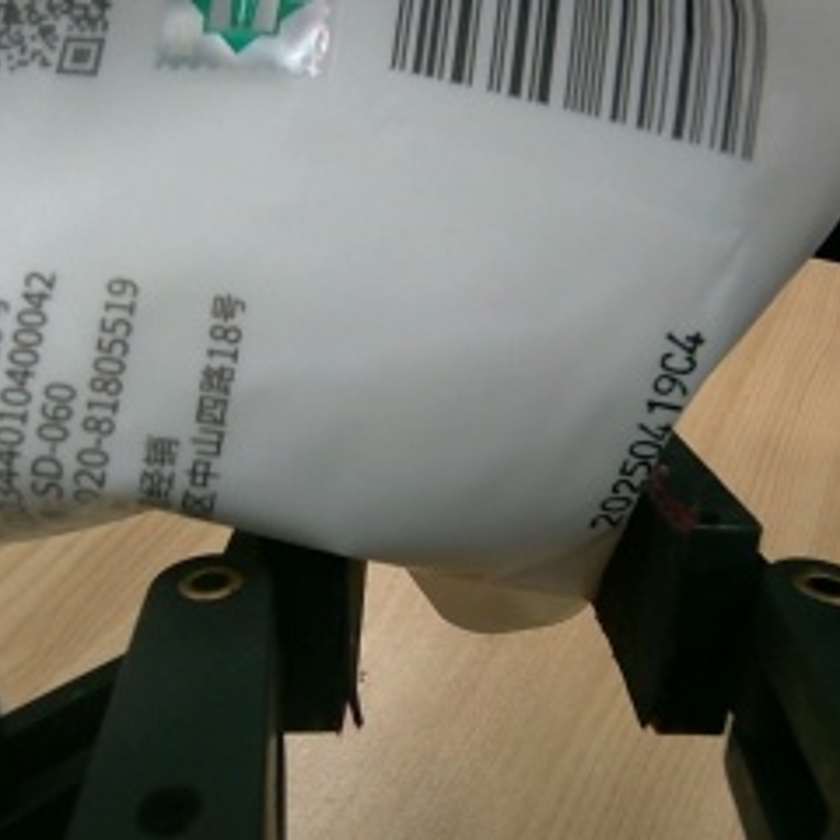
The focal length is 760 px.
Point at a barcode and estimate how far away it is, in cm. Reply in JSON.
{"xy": [649, 64], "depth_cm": 6.1}
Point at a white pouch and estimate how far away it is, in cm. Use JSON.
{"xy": [292, 271], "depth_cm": 6.0}
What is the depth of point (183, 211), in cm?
6.1
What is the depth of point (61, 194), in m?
0.071
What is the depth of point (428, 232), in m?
0.061
